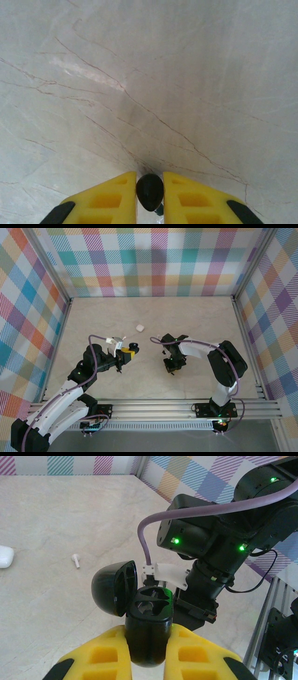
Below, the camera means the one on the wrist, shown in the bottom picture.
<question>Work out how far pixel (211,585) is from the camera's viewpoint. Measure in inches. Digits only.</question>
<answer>10.4</answer>
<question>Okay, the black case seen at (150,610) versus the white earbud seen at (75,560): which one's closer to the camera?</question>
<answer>black case</answer>
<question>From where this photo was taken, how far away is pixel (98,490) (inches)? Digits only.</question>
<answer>23.8</answer>
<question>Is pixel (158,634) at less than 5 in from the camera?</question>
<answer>yep</answer>
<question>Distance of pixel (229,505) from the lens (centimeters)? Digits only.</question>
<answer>14.5</answer>
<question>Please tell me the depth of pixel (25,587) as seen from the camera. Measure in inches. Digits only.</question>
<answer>11.6</answer>
